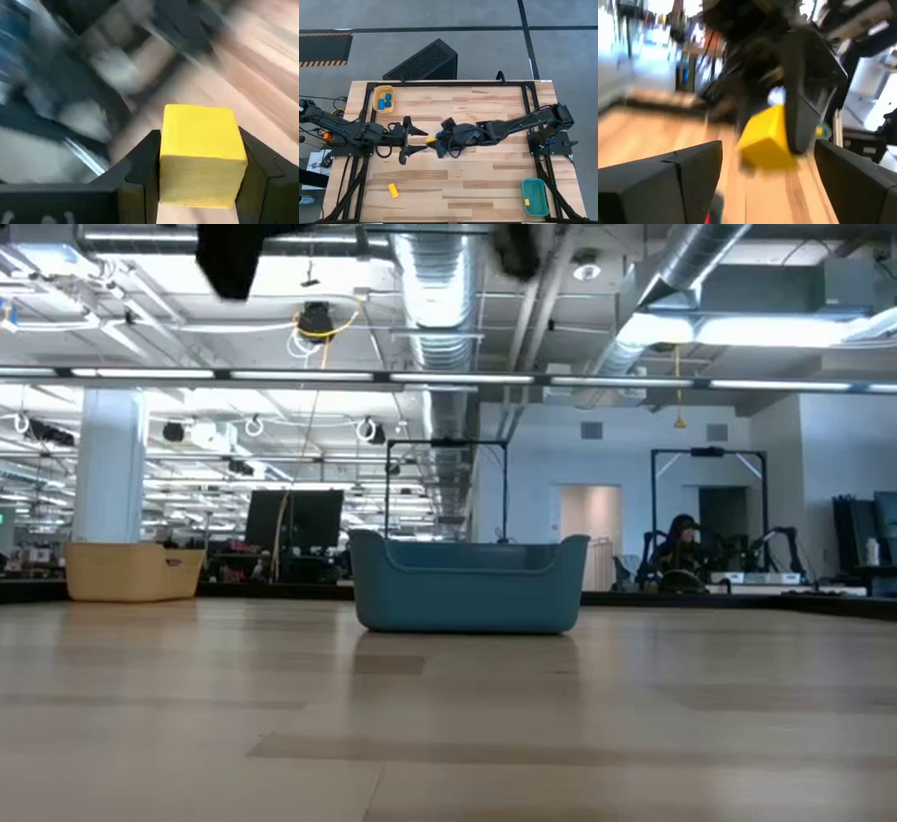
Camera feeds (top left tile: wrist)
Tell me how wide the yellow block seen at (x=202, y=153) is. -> 2.9 centimeters
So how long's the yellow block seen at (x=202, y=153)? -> 4.1 centimeters
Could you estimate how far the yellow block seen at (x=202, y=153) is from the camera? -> 7.7 centimeters
